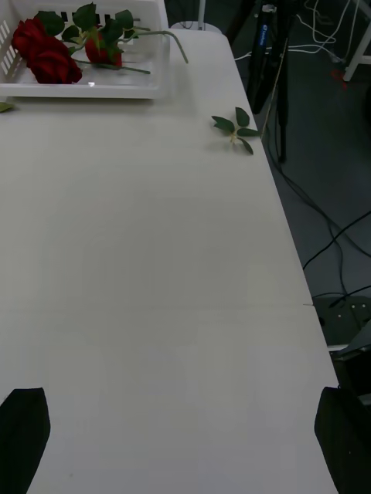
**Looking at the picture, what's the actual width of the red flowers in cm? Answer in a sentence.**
It measures about 8.7 centimeters.

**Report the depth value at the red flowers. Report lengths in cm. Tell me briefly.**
Depth: 59.2 centimeters.

